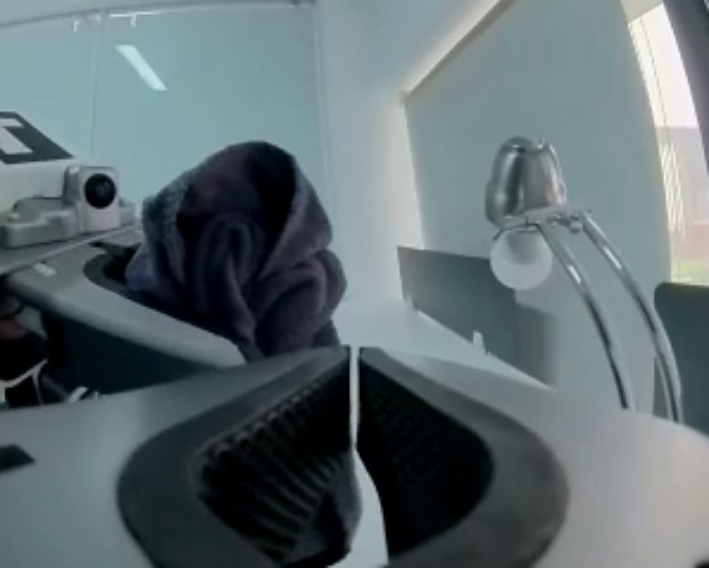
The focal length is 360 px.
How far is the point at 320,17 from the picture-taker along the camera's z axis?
5.292ft

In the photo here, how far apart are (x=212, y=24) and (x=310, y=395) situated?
2150mm

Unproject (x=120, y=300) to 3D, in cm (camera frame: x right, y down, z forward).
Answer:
(-8.1, 0.9, 11.6)

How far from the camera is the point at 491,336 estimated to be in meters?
0.896

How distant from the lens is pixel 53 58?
141.6 cm

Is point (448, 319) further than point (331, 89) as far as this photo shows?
No

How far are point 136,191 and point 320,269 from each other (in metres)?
1.901

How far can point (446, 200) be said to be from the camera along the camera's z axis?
4.664 ft

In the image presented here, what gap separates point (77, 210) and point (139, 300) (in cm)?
7.0

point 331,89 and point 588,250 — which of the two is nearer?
point 588,250

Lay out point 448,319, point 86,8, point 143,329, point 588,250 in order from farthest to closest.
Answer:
point 86,8 > point 448,319 > point 588,250 > point 143,329

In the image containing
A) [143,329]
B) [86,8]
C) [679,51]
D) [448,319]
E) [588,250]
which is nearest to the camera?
[143,329]

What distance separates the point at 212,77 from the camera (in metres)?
1.594

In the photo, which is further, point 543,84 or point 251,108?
point 251,108

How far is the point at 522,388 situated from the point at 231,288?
0.091m

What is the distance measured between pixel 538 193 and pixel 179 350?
0.212 m

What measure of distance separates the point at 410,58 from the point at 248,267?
4.813 feet

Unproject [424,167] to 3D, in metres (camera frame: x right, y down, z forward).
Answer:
(0.331, -0.534, 1.592)

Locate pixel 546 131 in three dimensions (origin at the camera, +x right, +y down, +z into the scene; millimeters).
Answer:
(483, -357, 768)

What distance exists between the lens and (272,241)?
12.8cm

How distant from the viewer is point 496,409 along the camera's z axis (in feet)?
0.261

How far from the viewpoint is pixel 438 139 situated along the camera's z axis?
1390mm

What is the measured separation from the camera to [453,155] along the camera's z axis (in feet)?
4.237
